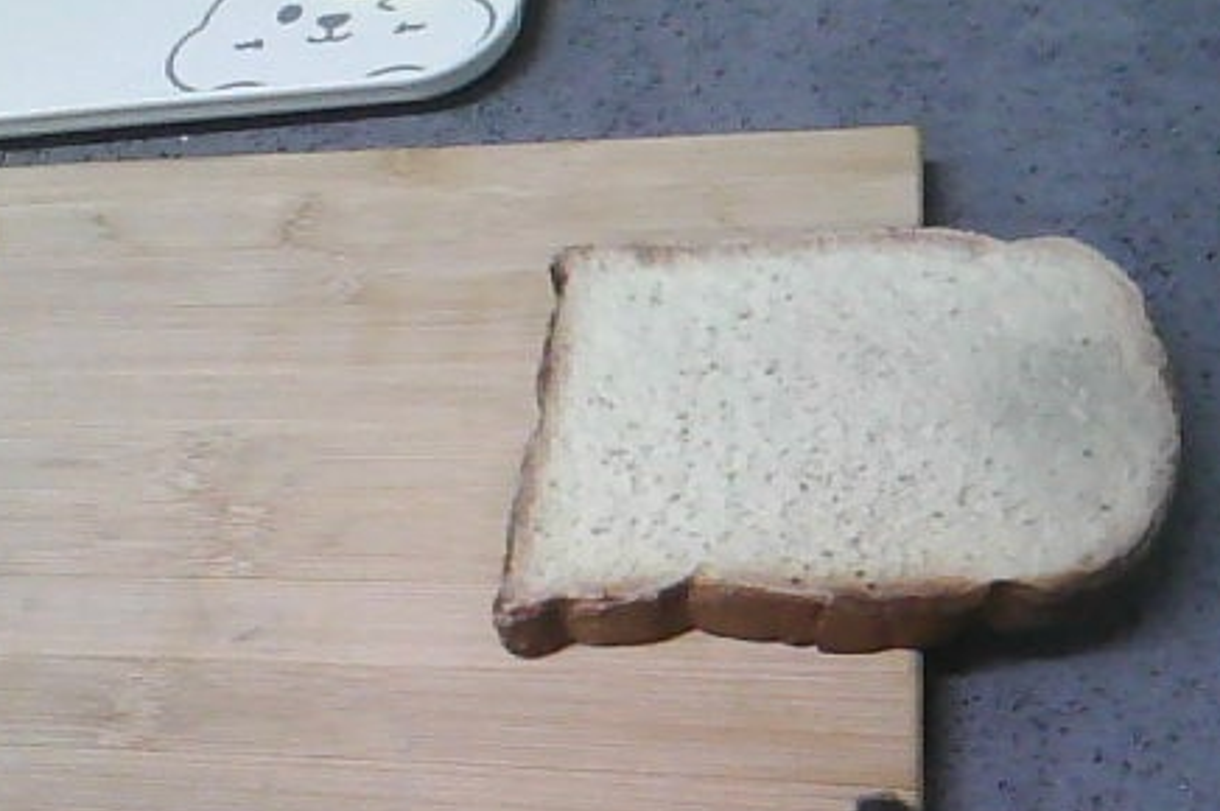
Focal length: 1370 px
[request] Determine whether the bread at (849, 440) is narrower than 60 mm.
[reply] No
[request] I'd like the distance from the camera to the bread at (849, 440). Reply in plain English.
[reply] I'd say 290 mm.
